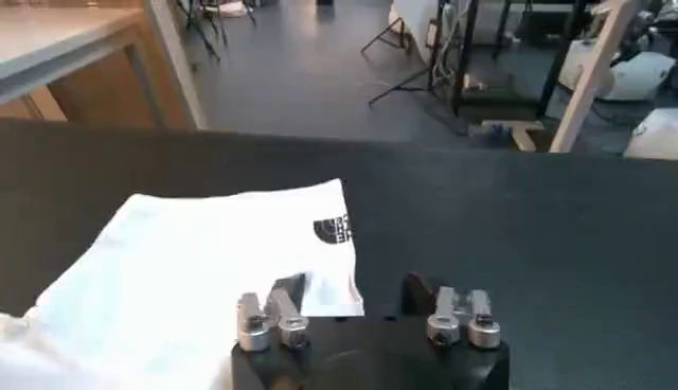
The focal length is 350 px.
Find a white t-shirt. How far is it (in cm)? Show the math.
Position in the image: (181, 276)
Edges: (35, 302), (354, 278)
Apparent span = √((354 - 35)² + (302 - 278)²) = 320 px
Real span ≈ 20.2 cm
Distance from the camera = focal length × real span / apparent span = 350 × 20.2 / 320 = 22.1 cm
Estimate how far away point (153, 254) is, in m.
0.245
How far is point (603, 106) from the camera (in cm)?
220.3
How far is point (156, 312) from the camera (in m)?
0.211
